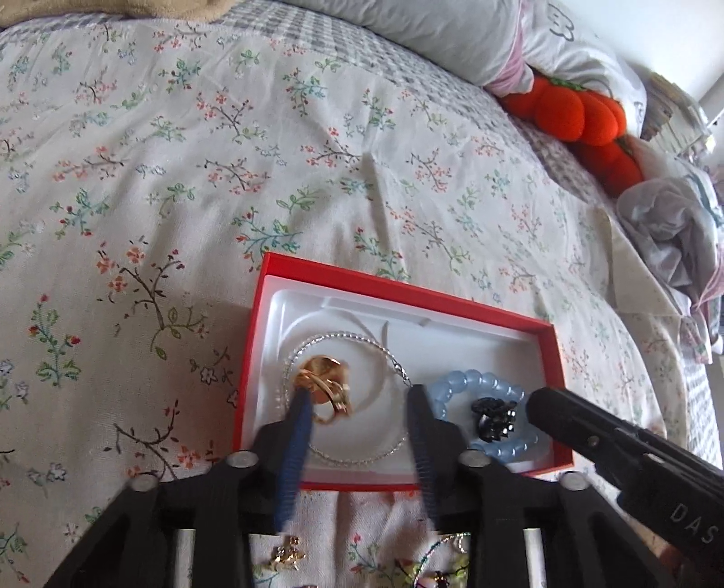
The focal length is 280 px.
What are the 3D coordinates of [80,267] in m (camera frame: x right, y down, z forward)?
(-0.162, -0.021, 0.138)

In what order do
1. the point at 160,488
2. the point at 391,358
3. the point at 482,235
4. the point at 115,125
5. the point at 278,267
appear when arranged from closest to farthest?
the point at 160,488 < the point at 278,267 < the point at 391,358 < the point at 115,125 < the point at 482,235

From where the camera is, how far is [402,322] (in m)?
0.173

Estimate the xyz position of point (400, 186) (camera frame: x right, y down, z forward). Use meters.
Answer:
(0.037, -0.115, 0.306)

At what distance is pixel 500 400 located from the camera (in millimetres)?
162

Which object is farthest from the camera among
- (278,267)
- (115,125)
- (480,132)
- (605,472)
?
(480,132)

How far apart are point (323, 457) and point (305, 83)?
0.330m

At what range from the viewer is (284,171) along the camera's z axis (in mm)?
257

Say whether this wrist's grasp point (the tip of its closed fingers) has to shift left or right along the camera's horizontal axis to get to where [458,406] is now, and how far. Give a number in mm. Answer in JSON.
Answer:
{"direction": "right", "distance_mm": 49}

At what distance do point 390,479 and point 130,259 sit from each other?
0.180 metres

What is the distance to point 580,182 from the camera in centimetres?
53.5

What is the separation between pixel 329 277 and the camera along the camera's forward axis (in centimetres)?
15.1

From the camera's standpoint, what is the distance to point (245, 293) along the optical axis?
183 mm

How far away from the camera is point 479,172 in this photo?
367mm

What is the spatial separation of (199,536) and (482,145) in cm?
44.8

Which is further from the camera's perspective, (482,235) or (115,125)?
(482,235)

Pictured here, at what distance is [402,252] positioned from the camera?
0.244 m

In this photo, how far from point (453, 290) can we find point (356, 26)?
57.3cm

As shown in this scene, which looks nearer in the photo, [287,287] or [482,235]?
[287,287]

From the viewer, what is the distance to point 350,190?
0.269 metres

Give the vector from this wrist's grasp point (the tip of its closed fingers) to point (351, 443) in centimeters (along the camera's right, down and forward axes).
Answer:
(-0.5, 2.6, 0.5)

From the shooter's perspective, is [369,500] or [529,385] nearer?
[369,500]

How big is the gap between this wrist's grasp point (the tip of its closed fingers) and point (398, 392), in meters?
0.031

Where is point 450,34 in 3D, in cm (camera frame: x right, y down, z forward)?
(16.1, -49.8, 44.5)

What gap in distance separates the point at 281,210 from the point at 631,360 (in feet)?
1.528

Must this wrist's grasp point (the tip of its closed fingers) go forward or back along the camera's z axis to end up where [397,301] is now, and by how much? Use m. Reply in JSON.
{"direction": "forward", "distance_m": 0.037}

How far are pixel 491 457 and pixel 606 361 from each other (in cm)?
36.1
